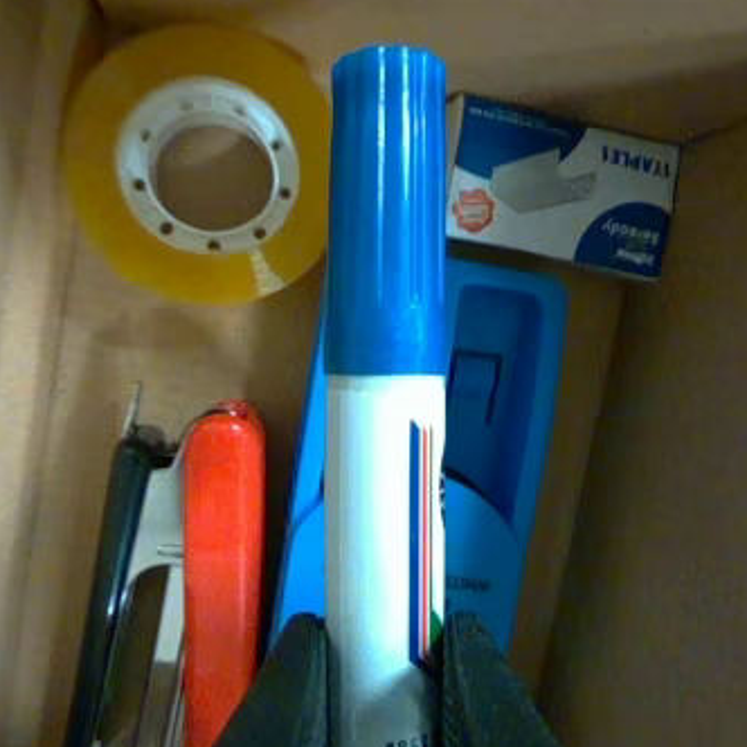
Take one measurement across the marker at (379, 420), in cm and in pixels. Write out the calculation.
Actual size ≈ 1.3 cm
Endpoints: (326, 420), (443, 421)
Apparent size = √((443 - 326)² + (421 - 420)²) = 117 px
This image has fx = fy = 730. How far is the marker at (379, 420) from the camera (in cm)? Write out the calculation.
Distance from the camera = focal length · actual size / apparent size = 730 · 1.3 / 117 = 8.1 cm
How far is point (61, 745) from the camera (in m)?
0.172
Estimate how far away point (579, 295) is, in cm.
17.6
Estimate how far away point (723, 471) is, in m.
0.131
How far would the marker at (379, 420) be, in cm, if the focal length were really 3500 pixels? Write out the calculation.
Distance from the camera = focal length · actual size / apparent size = 3500 · 1.3 / 117 = 38.9 cm
